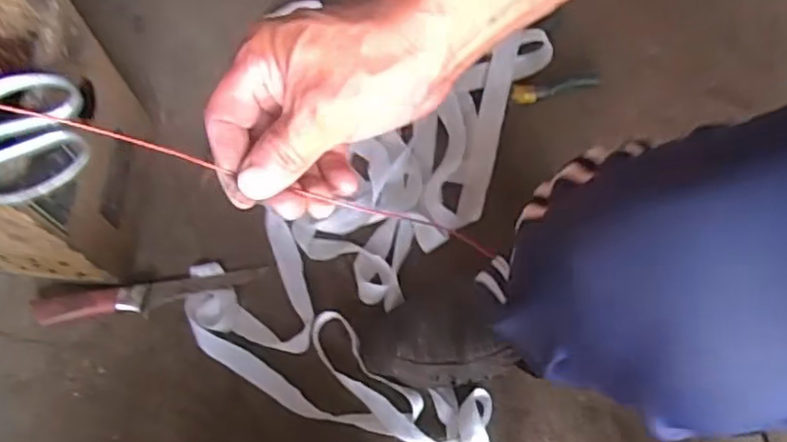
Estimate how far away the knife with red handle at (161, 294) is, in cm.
73.8
